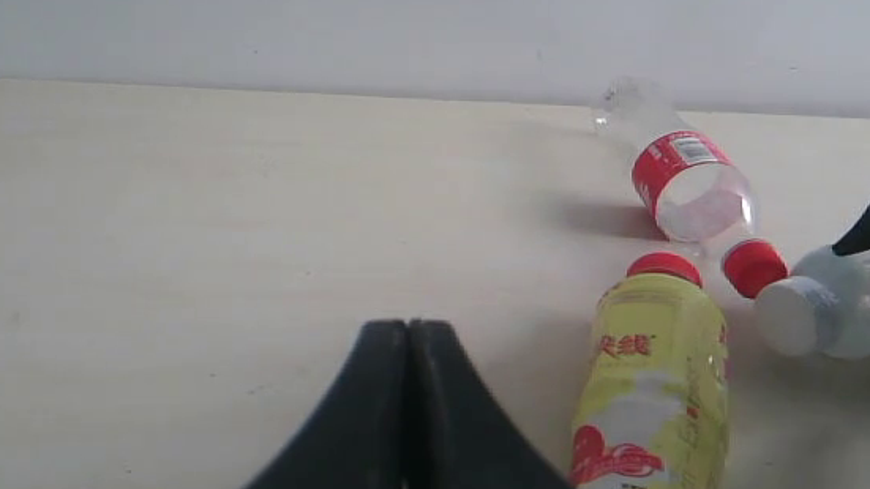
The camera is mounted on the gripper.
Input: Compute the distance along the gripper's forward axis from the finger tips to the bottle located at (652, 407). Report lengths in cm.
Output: 15.8
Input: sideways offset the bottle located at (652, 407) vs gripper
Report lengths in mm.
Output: right: 96
